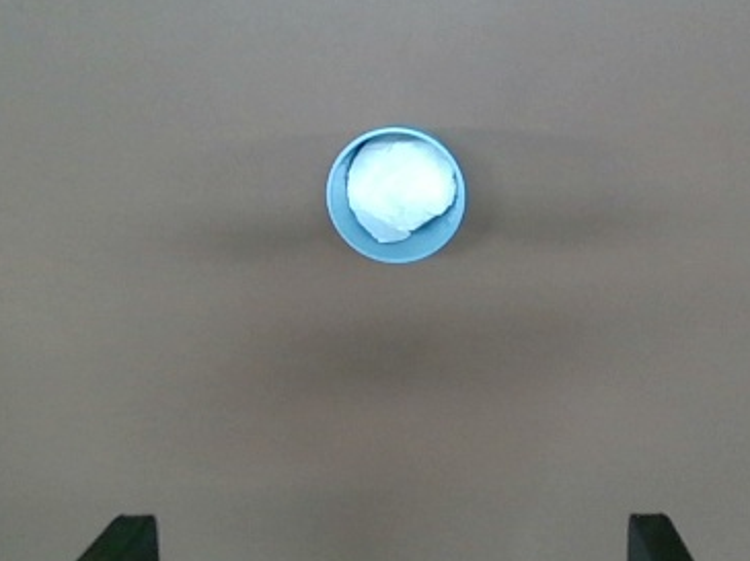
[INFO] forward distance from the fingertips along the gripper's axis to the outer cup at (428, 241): 0.325 m
